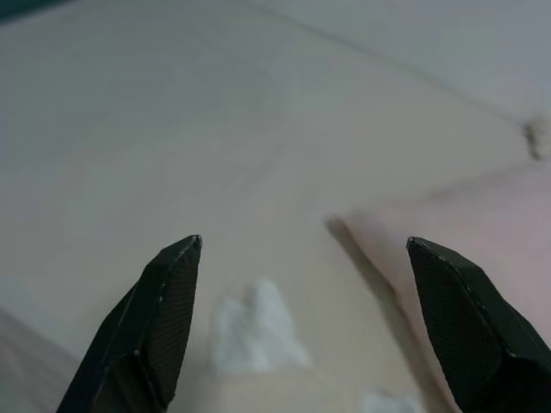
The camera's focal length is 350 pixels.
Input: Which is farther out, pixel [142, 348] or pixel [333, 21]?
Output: pixel [333, 21]
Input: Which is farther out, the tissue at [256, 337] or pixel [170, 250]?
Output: tissue at [256, 337]
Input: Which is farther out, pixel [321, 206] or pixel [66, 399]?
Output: pixel [321, 206]
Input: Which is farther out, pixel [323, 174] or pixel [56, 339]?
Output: pixel [323, 174]
